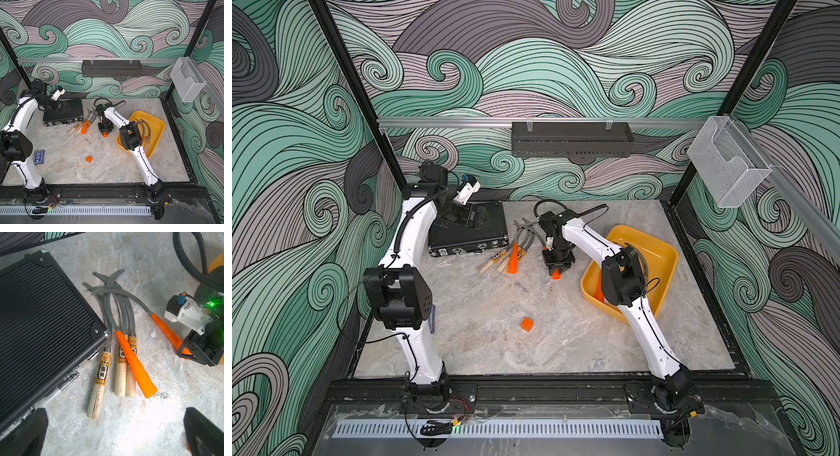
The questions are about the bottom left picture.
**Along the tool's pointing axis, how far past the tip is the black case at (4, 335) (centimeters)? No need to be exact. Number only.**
14

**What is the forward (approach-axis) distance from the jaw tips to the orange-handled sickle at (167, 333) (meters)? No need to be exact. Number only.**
0.27

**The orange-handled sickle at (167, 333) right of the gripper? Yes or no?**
Yes.

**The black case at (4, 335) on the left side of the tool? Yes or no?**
Yes.

